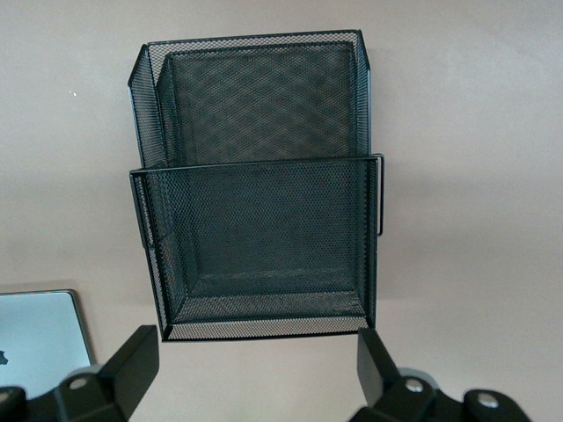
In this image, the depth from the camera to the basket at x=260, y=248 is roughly 52cm.
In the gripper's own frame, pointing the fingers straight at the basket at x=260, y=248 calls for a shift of 2cm left and 4cm down.
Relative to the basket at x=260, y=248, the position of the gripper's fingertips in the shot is lower.
